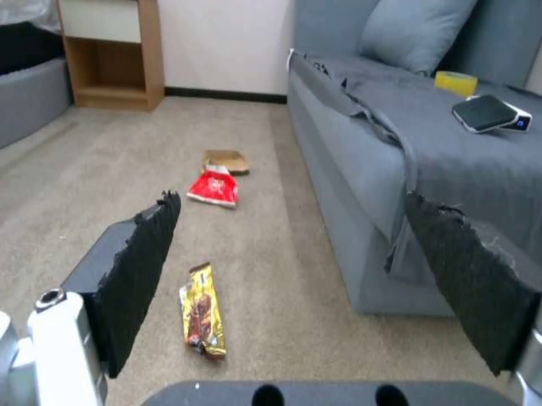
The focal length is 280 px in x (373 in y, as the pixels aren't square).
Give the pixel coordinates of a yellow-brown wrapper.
(203, 309)

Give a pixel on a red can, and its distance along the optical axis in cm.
I can't spot any red can.

